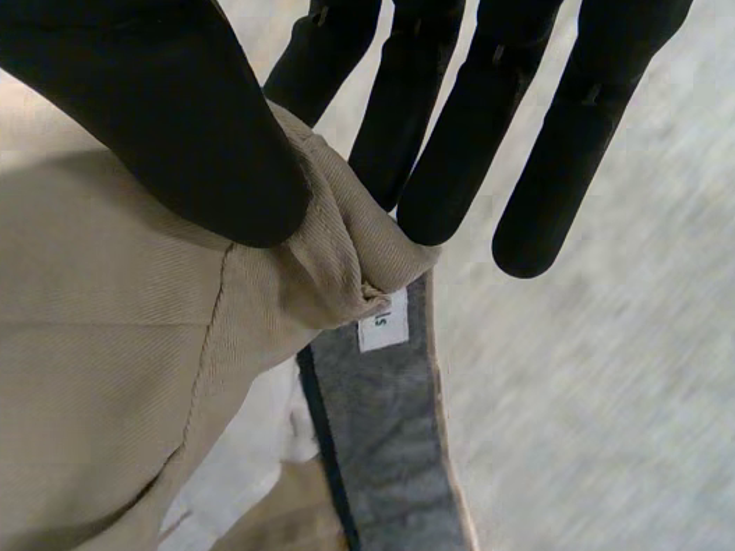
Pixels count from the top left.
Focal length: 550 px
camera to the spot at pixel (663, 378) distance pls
531 millimeters.
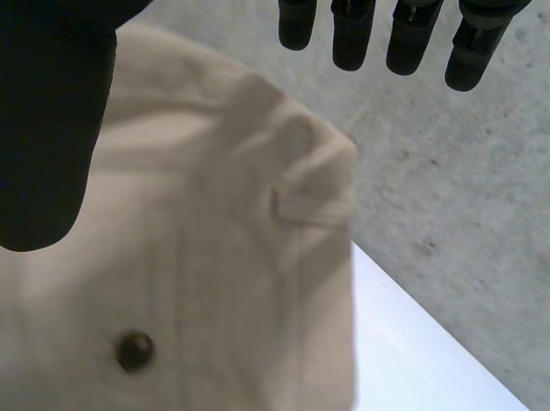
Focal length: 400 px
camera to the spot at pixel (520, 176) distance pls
506 millimeters.
